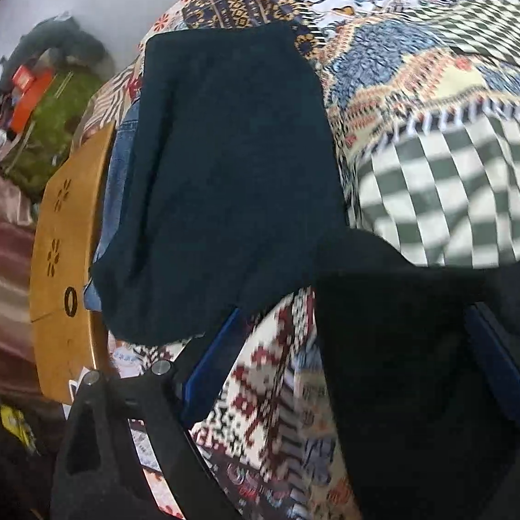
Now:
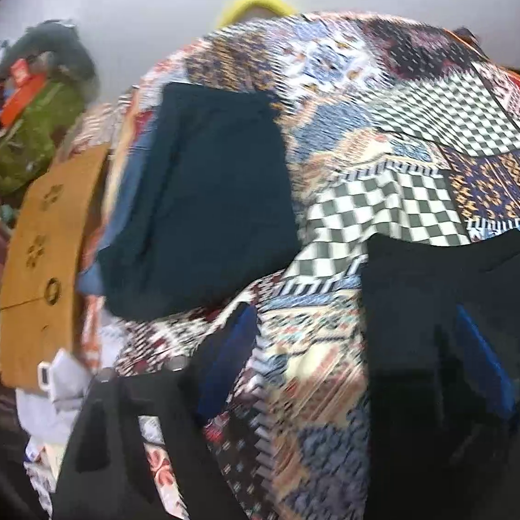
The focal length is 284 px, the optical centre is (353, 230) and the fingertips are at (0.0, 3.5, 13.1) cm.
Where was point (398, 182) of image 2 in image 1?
[504, 136]
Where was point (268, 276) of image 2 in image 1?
[303, 289]
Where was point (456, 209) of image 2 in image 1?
out of view
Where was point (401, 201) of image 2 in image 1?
[510, 172]
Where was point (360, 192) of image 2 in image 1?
[442, 154]
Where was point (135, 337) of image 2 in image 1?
[149, 362]
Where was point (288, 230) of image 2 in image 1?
[332, 216]
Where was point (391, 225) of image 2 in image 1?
[497, 221]
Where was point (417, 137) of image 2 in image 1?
[510, 63]
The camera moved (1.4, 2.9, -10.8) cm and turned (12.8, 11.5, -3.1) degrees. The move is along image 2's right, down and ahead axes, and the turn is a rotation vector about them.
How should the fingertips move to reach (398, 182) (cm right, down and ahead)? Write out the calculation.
Match in image 1: (504, 136)
Lens distortion: too large to triangulate
Estimated depth: about 27.0 cm
Right of the camera = (x - centre x) * depth / focal length = (398 - 353) * 27.0 / 284 = 4.3 cm
Down from the camera = (y - centre y) * depth / focal length = (182 - 230) * 27.0 / 284 = -4.6 cm
From the fingertips = (right, down, depth) - fingertips = (4.3, -4.6, 27.0) - (0.0, 3.5, 13.1) = (4.3, -8.1, 13.9) cm
Between the fingers? no
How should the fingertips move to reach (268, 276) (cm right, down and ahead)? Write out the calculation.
Match in image 1: (303, 289)
Lens distortion: small
Without the rotation = (303, 289) rotated by (-12.8, -11.5, 3.1) degrees = (229, 361)
Disparity in y = 361 - 276 = 85 px
Pixels from centre = 361 - 230 = 131 px
Depth = (focal length * move down - pixels from centre * move ahead) / disparity = (284 * 2.9 - 131 * (-10.8)) / 85 = (823.6 - (-1414.8)) / 85 = 2238.4 / 85 = 26.3 cm
Right of the camera: about -8.2 cm
Down from the camera: about 4.4 cm
From the fingertips = (right, down, depth) - fingertips = (-8.2, 4.4, 26.3) - (0.0, 3.5, 13.1) = (-8.2, 0.9, 13.2) cm
Between the fingers? no
